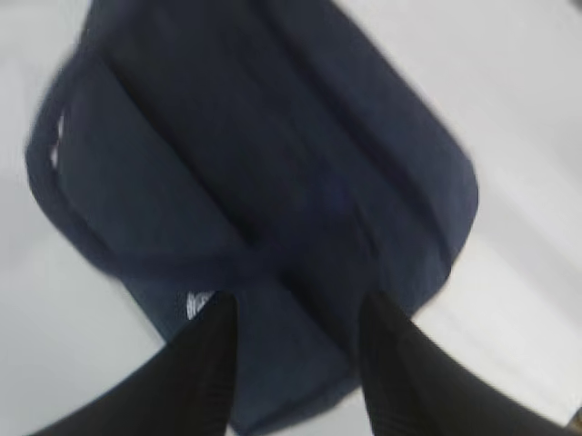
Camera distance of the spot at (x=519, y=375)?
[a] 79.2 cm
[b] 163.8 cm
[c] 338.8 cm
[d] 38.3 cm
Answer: [d]
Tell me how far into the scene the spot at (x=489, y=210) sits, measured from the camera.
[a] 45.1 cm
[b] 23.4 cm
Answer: [a]
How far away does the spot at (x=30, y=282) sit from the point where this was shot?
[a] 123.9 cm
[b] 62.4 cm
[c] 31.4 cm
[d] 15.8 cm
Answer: [c]
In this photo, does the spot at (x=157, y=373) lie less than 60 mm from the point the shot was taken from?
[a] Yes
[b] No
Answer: [b]
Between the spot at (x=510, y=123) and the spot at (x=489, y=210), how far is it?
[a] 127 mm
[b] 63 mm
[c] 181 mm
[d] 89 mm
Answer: [a]
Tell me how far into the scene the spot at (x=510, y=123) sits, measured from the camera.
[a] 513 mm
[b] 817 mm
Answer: [a]
